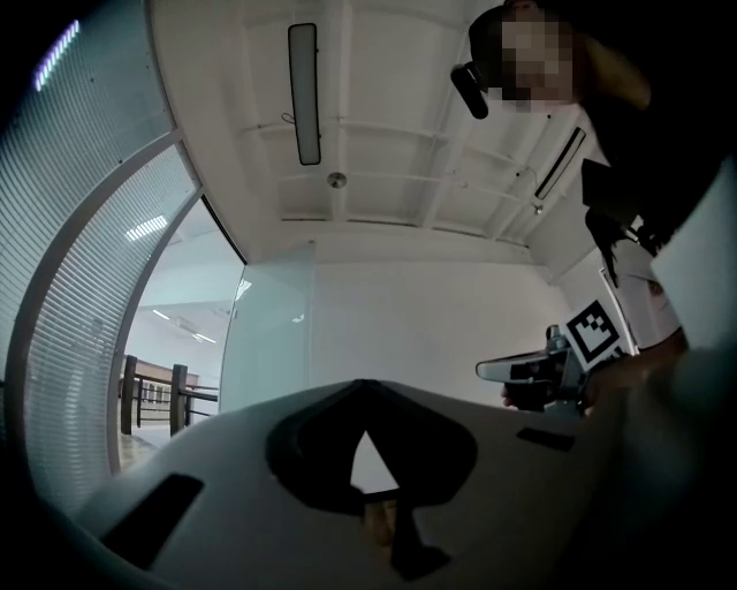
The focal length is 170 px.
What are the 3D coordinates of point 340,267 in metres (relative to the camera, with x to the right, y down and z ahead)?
(-0.326, -0.335, 2.089)

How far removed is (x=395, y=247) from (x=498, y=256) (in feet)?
6.827

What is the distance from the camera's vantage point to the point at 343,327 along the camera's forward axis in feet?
5.667

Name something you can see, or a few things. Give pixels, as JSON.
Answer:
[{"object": "ceiling light", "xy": [304, 92]}]

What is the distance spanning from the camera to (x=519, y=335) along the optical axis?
6.145 feet

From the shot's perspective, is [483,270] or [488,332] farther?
[483,270]

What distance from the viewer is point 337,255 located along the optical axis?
2369 millimetres

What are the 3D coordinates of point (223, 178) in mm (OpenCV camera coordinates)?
(-1242, -1022, 1079)

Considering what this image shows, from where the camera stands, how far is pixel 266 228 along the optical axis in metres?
2.116

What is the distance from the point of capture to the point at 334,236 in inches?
100.50

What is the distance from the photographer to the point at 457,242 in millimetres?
2815

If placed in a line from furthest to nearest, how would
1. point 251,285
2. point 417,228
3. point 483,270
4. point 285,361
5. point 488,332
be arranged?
point 417,228 > point 483,270 > point 488,332 > point 251,285 > point 285,361

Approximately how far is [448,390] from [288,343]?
1.540m

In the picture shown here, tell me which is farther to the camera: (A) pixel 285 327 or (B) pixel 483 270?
(B) pixel 483 270

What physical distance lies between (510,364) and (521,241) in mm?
4734

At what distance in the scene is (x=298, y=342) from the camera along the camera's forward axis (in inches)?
46.45

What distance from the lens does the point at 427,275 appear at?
7.046 ft

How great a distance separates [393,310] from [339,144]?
2.099 metres
